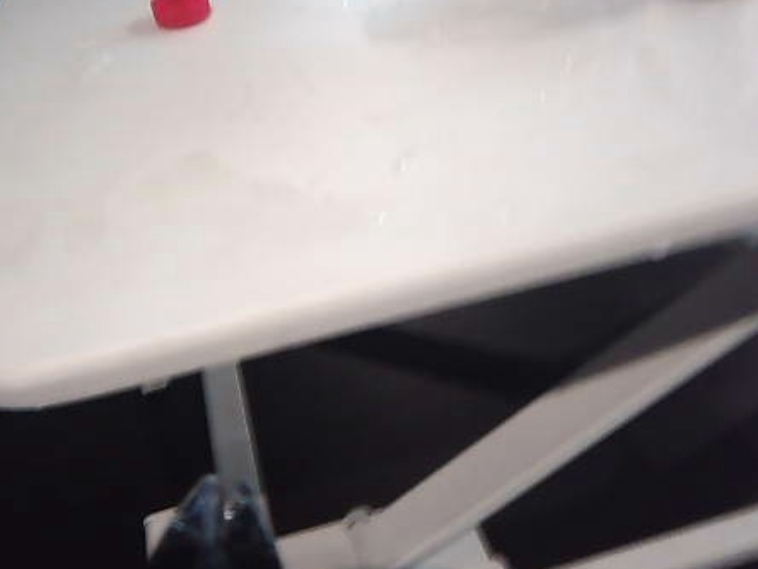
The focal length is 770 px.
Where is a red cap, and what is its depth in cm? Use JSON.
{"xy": [178, 9], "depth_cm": 43.4}
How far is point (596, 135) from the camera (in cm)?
28.9
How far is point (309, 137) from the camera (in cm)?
31.3
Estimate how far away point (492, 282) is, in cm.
24.2
